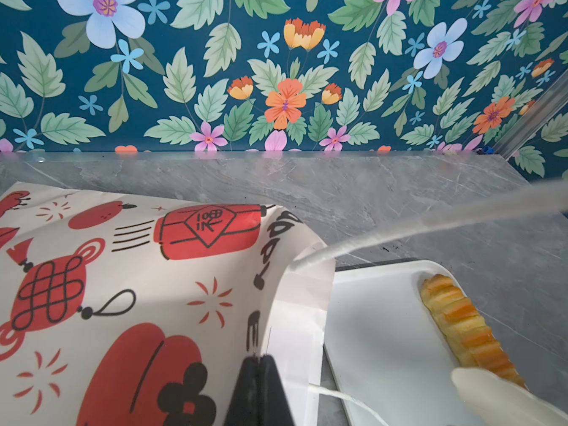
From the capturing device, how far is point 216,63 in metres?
0.389

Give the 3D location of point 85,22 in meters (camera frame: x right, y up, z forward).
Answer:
(-0.229, 0.206, 0.307)

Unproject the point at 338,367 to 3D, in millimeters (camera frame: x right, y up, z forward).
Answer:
(55, -152, 303)

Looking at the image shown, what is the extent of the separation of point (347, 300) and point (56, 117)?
0.450 meters

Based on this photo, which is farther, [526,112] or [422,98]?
[526,112]

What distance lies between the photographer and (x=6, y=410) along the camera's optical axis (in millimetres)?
137

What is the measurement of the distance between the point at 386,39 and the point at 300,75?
140 millimetres

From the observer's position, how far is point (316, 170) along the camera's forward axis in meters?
0.504

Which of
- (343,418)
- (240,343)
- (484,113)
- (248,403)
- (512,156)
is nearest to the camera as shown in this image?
(248,403)

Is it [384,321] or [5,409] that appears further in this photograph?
[384,321]

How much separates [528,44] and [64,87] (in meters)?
0.761

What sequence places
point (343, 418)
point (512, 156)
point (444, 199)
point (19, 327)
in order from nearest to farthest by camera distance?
point (19, 327), point (343, 418), point (444, 199), point (512, 156)

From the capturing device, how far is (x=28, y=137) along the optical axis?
36.9cm

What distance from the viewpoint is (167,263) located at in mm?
179

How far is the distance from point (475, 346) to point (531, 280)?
8.80 inches

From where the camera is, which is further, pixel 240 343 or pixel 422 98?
pixel 422 98

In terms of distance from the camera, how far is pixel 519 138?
2.352 ft

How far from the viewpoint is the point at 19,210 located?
0.775ft

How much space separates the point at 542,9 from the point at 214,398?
0.703 meters

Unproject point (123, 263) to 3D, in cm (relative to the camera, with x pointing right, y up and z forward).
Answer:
(-10.9, -3.2, 18.3)

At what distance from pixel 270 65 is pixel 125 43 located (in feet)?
0.634

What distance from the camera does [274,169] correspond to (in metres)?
0.476

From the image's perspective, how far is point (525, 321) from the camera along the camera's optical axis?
419 millimetres
